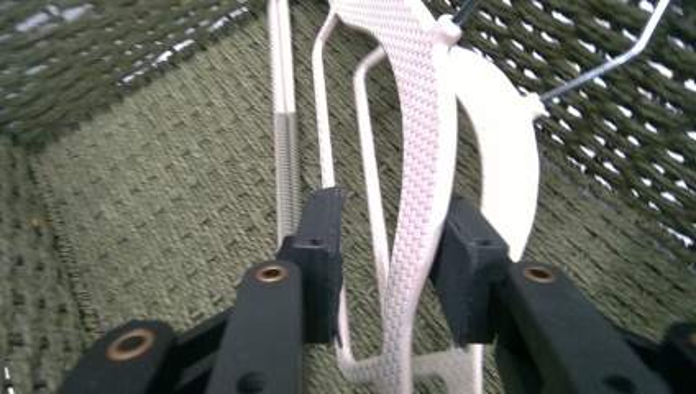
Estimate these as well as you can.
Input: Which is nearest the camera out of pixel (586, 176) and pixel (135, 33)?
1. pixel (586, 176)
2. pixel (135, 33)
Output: 1
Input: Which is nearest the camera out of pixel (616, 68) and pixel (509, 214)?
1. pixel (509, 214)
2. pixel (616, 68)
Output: 1
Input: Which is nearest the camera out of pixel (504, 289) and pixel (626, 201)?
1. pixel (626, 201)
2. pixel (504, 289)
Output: 2
